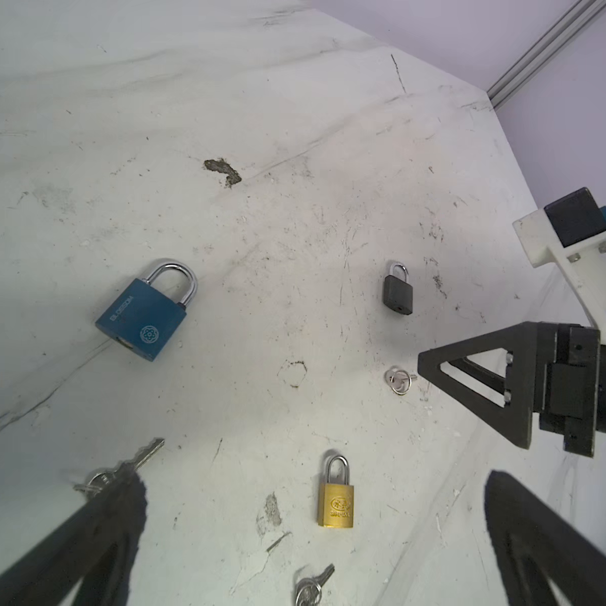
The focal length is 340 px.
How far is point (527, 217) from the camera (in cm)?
22.7
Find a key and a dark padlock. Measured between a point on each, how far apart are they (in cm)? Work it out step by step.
Key: at (309, 586), depth ≈ 21.3 cm
Dark padlock: at (141, 320), depth ≈ 20.5 cm
Offset in the image plane ≈ 18.5 cm
Depth offset = 21.3 − 20.5 = 0.8 cm
Distance = √(offset in the image plane² + depth offset²) = √(18.5² + 0.8²) = 18.5 cm
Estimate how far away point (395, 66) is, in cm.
52.1
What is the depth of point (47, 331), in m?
0.192
